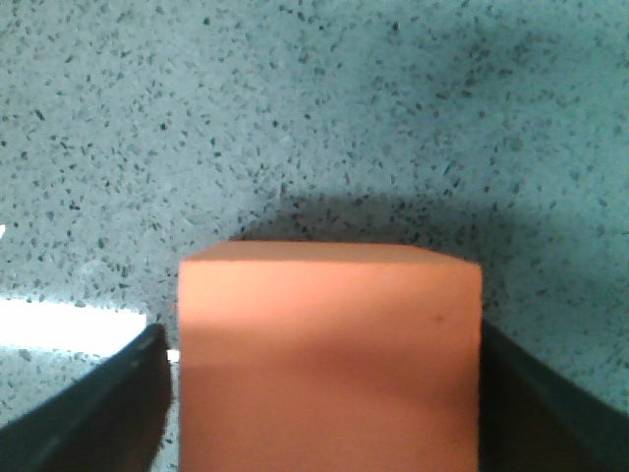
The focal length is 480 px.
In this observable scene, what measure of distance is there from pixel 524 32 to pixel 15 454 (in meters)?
0.172

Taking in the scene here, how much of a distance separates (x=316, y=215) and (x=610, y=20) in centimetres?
11.7

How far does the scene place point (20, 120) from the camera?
15.2 cm

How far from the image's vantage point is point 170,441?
0.511 ft

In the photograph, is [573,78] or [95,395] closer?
[95,395]

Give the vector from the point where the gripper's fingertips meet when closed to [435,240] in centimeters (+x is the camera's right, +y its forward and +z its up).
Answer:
(3.8, 4.2, 2.7)

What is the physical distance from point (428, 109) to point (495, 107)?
0.072ft

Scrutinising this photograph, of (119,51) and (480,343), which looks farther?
(119,51)

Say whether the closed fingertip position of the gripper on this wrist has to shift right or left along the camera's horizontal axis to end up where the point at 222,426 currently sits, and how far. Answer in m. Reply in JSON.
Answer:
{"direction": "left", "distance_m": 0.021}

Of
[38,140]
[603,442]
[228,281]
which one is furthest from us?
[38,140]

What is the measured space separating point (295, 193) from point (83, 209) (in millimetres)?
67

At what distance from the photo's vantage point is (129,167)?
0.154m

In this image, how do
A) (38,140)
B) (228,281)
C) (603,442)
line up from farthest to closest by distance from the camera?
(38,140) → (228,281) → (603,442)

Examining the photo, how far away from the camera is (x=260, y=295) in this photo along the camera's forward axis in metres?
0.096

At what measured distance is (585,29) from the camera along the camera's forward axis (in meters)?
0.160

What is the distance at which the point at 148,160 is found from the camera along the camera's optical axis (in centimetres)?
15.4

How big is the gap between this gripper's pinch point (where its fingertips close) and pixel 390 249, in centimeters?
4.0

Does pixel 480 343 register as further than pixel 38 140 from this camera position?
No

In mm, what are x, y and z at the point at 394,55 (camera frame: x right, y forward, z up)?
(27, 158, 55)

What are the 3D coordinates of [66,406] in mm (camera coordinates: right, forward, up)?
(-39, 78, -29)

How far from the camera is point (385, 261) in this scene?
0.340 feet

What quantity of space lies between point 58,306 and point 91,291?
0.011 metres

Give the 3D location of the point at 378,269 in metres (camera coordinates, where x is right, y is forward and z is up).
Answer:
(0.014, 0.098, -0.009)

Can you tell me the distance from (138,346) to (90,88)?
0.093 m

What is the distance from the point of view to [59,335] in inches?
6.06

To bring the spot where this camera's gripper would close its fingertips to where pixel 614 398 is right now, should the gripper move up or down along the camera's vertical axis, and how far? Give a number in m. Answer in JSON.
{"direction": "down", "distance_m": 0.026}

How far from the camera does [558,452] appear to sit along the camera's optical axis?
0.075 metres
